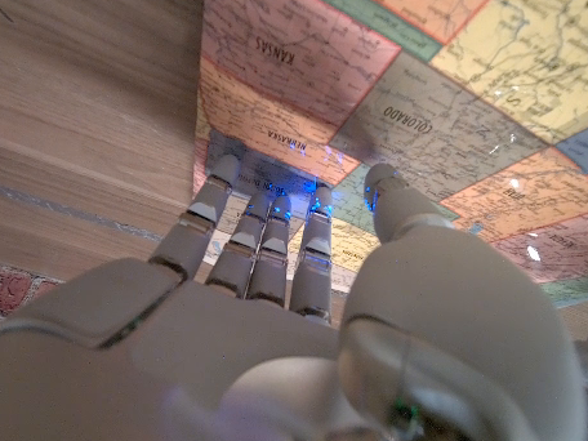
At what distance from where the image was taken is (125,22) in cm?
14.1

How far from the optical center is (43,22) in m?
0.146

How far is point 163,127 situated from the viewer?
18.8 centimetres

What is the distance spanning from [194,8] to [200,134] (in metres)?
0.063

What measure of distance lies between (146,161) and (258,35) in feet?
0.443

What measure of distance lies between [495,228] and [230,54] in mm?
186

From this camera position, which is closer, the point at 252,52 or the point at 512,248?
the point at 252,52

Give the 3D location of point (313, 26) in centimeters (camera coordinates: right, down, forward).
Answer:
(0.8, -7.2, 12.0)

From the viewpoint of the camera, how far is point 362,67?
0.129 m

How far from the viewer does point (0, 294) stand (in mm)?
447

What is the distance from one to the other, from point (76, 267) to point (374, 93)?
0.473 meters

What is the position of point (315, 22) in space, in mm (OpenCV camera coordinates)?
(9, -73, 118)

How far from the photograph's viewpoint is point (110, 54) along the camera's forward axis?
15.5 centimetres

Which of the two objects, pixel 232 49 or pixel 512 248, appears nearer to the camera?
pixel 232 49

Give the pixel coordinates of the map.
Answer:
[494, 108]

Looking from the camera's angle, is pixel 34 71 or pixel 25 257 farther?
pixel 25 257

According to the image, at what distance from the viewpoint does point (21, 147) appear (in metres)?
0.223

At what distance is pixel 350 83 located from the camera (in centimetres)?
13.6
